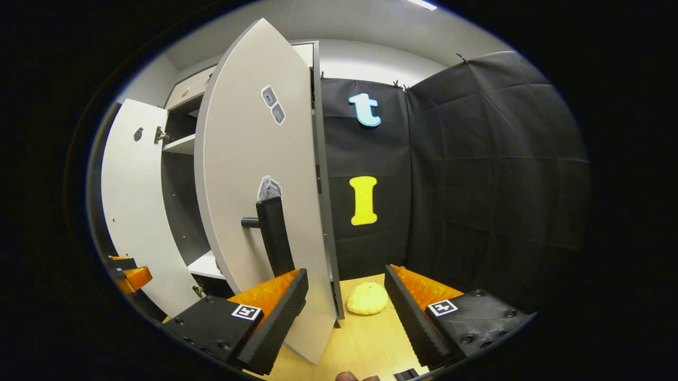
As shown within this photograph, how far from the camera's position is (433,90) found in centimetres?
74.1

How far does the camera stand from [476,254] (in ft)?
2.03

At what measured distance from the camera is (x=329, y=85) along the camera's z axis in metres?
0.93

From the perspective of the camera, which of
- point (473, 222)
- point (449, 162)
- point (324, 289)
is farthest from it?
point (449, 162)

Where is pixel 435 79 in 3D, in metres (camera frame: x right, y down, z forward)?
(0.578, -0.795, 0.680)

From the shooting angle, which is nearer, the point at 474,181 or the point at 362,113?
the point at 474,181

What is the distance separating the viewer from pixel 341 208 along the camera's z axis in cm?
102.0

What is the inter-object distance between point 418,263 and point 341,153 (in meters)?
1.05

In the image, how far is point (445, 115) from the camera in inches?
28.33

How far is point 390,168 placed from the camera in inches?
42.13

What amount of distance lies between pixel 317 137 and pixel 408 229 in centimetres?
107.8

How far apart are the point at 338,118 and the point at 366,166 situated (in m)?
0.39

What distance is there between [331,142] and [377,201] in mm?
509

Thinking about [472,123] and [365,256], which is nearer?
[472,123]

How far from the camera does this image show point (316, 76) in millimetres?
317

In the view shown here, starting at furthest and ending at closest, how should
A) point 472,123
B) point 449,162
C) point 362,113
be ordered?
point 362,113 > point 449,162 > point 472,123

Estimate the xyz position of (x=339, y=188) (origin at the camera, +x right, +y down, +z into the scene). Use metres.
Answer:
(-0.005, -0.040, 1.003)

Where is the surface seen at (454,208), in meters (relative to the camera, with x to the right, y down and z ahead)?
(0.632, 0.086, 0.788)

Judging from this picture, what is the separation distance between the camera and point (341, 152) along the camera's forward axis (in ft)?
3.23

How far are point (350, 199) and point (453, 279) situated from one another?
899mm

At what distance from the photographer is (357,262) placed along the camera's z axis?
3.571ft

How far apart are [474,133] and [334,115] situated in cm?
80.8

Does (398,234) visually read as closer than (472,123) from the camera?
No
